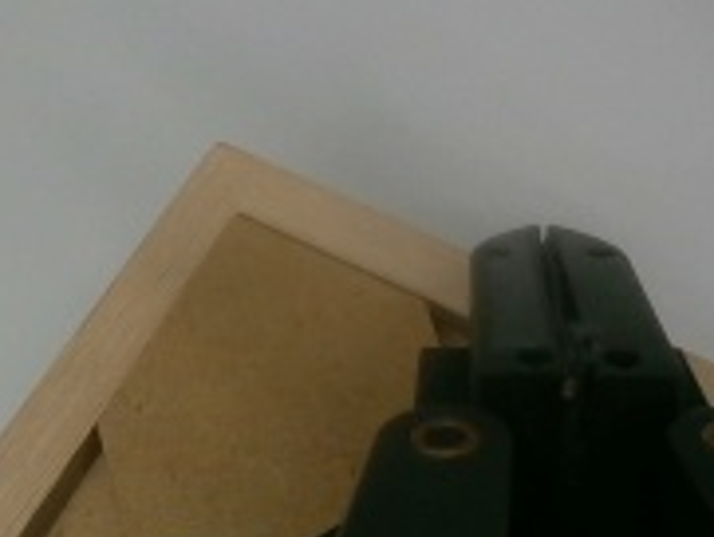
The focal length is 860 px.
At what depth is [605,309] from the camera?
0.291ft

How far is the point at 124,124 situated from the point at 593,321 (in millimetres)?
102

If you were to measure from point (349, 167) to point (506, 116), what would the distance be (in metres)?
0.03

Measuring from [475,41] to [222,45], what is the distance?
4.8cm

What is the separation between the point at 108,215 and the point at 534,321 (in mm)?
87

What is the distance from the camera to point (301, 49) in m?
0.17

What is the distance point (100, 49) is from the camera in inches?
6.53

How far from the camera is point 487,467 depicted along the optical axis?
0.07 metres

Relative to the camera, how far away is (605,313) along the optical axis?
0.289 ft

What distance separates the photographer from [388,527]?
0.06 metres

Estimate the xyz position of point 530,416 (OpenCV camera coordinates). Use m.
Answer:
(0.016, 0.014, 0.079)

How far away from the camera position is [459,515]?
62 mm

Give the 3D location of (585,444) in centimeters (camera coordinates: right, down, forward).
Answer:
(2.2, 1.6, 7.9)

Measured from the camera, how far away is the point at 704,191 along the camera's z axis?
0.15 metres

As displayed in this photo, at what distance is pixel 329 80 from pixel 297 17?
1.7cm

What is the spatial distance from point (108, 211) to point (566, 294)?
0.09 metres

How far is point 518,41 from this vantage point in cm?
16.7

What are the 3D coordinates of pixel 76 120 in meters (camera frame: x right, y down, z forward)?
(-0.049, -0.026, 0.158)
